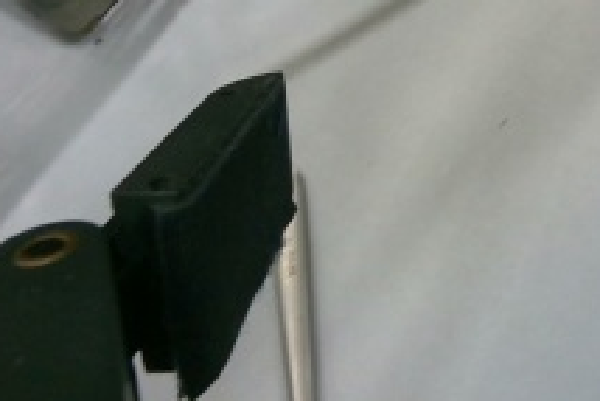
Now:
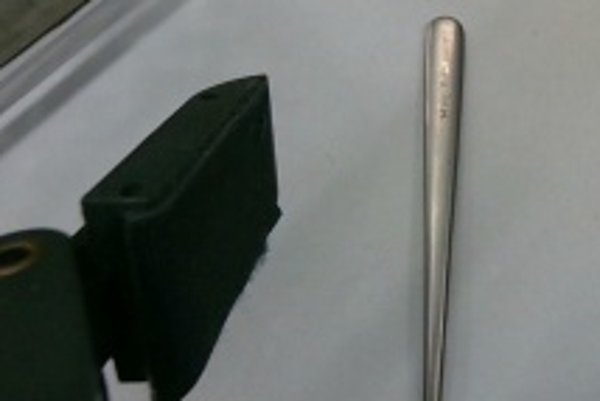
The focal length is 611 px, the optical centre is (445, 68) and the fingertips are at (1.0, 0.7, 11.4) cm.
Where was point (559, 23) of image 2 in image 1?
[393, 150]
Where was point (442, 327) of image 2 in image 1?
out of view
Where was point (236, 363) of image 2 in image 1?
out of view
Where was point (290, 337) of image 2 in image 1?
out of view
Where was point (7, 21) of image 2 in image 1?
out of view
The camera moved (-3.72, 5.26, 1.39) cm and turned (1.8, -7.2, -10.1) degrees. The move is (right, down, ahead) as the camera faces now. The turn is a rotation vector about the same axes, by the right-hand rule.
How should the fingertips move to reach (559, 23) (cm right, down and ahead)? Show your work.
Match in image 1: (393, 150)
Lens distortion: small
Without the rotation = (393, 150) rotated by (-1.8, 7.2, 10.1) degrees = (454, 166)
Shift in y = 166 - 23 = 143 px
Pixels from centre = 166 - 68 = 98 px
Depth = (focal length * move down - pixels from centre * move ahead) / shift = (611 * 5.26 - 98 * 1.39) / 143 = (3213.86 - 136.22) / 143 = 3077.64 / 143 = 21.5 cm
Right of the camera = (x - centre x) * depth / focal length = (559 - 445) * 21.5 / 611 = 4.0 cm
Down from the camera = (y - centre y) * depth / focal length = (23 - 68) * 21.5 / 611 = -1.6 cm
Offset = (right, down, depth) - fingertips = (4.0, -1.6, 21.5) - (1.0, 0.7, 11.4) = (3.0, -2.3, 10.1) cm
Between the fingers? no
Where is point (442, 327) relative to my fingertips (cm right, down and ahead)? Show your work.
Match in image 1: out of view, so can't triangulate
Depth by eye: about 17.5 cm
Right of the camera = (x - centre x) * depth / focal length = (442 - 445) * 17.5 / 611 = -0.1 cm
Down from the camera = (y - centre y) * depth / focal length = (327 - 68) * 17.5 / 611 = 7.4 cm
Offset = (right, down, depth) - fingertips = (-0.1, 7.4, 17.5) - (1.0, 0.7, 11.4) = (-1.1, 6.7, 6.1) cm
Between the fingers? no
